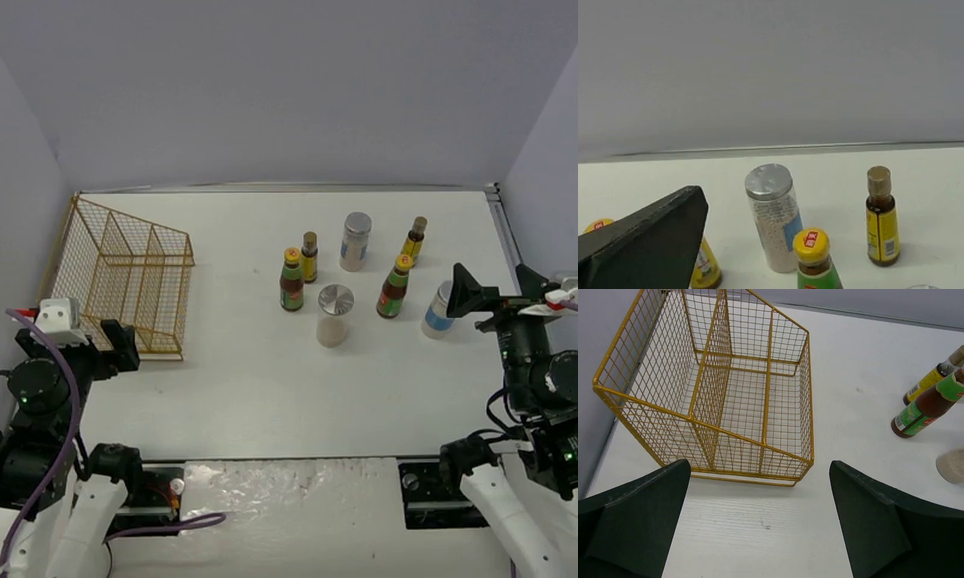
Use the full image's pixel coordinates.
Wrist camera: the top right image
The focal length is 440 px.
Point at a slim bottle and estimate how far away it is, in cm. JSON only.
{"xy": [882, 217], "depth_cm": 53.7}
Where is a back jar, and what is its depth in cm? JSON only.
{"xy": [773, 217], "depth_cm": 53.8}
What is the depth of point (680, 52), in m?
0.74
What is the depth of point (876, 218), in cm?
53.8
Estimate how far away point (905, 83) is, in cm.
75.1
